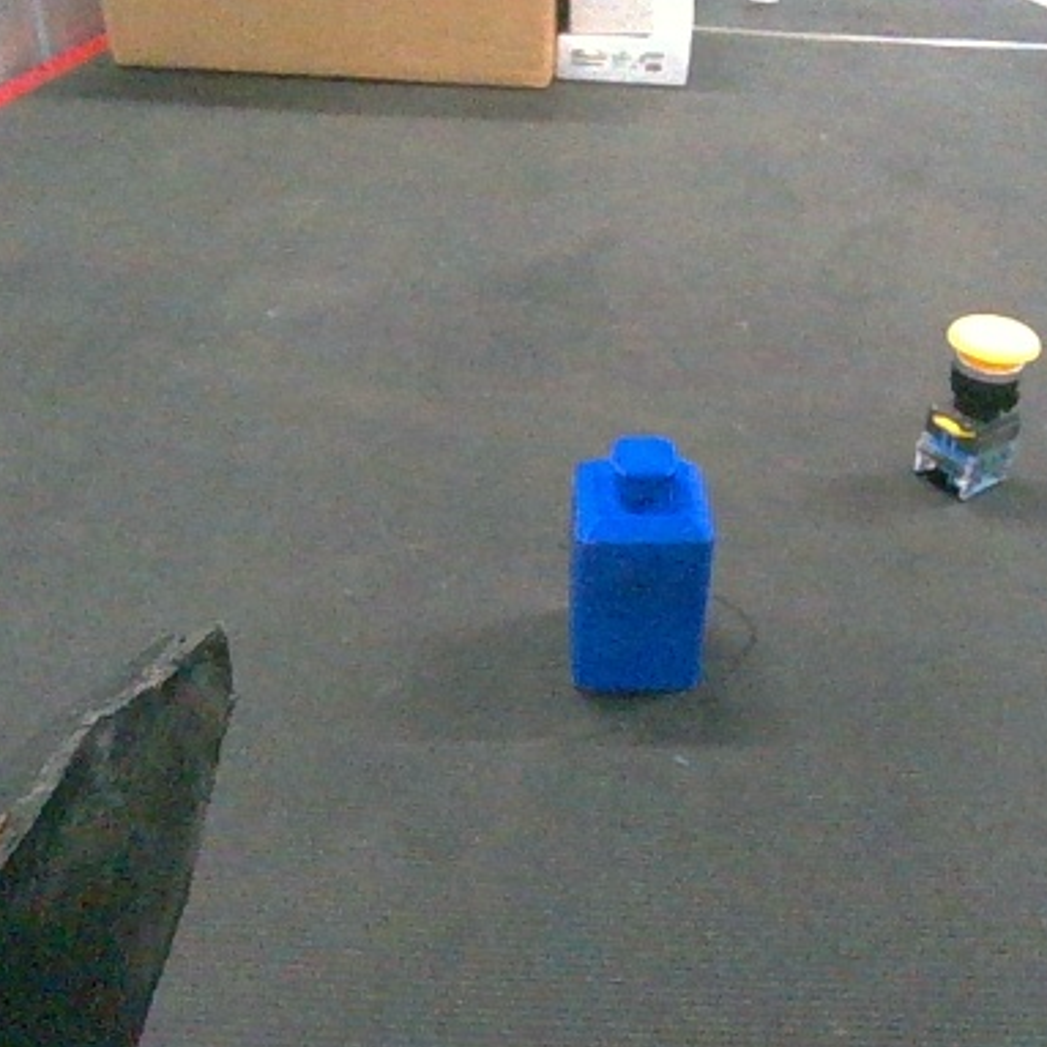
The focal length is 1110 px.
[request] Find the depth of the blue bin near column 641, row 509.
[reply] It's roughly 37.6 cm from the lens.
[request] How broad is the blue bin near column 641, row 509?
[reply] My estimate is 4.6 cm.
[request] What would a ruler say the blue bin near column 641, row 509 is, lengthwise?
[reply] I'd guess 9.3 cm.
